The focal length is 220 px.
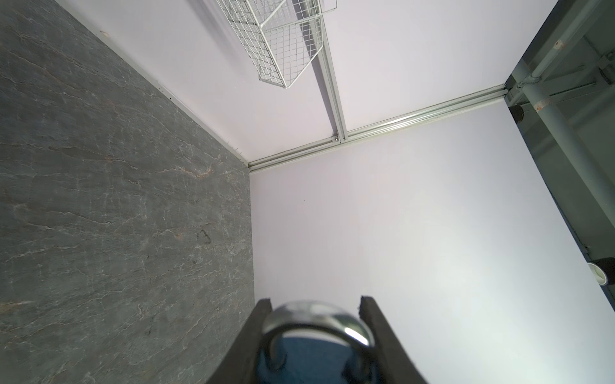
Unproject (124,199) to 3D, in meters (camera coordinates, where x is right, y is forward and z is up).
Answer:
(-0.318, 0.366, -0.017)

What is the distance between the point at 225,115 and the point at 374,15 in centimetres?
45.9

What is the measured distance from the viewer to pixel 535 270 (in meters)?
0.59

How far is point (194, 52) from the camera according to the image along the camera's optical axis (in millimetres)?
479

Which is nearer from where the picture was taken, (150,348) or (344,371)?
(344,371)

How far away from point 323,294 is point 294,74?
2.024 feet

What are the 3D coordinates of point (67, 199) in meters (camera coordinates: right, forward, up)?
(-0.334, 0.294, -0.013)

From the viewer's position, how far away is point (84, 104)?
0.34 m

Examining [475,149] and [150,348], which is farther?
[475,149]

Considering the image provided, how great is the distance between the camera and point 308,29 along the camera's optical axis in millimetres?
451

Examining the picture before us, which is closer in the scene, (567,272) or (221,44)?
(221,44)

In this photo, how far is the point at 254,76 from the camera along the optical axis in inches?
22.01

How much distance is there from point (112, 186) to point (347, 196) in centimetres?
61.8

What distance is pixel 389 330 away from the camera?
0.242 ft

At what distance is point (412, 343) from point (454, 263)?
24.7 cm

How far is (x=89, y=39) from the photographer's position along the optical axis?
1.221ft

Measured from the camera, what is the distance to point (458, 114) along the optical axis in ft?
2.50

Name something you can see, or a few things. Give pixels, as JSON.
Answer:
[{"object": "shackle", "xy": [319, 319]}]
